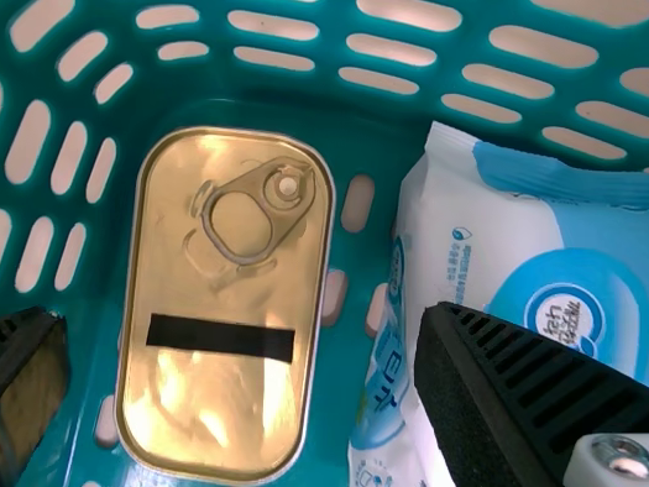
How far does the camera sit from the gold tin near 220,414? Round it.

6 in.

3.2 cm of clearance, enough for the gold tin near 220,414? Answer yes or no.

No.

